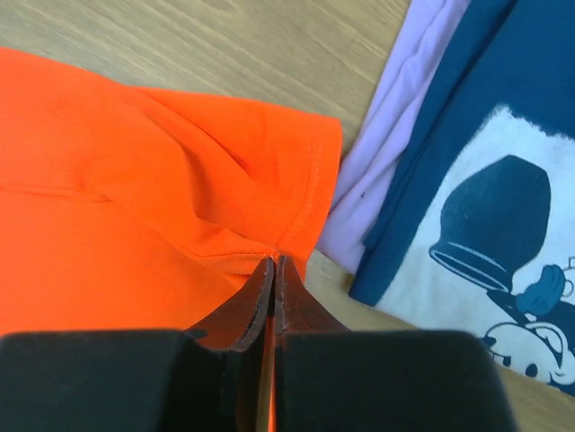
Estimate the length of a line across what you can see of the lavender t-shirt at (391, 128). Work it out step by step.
Real size ≈ 3.1 cm
Edge pixels: (365, 117), (410, 136)
Size in pixels = √((410 - 365)² + (136 - 117)²) = 49 px
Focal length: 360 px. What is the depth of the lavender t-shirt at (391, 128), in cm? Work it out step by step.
Depth = focal length · real size / size in pixels = 360 · 3.1 / 49 = 22.8 cm
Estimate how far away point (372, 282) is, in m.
0.21
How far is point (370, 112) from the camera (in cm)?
22.5
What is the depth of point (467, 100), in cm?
20.1
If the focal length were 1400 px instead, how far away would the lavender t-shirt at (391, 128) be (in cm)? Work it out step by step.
Depth = focal length · real size / size in pixels = 1400 · 3.1 / 49 = 88.6 cm
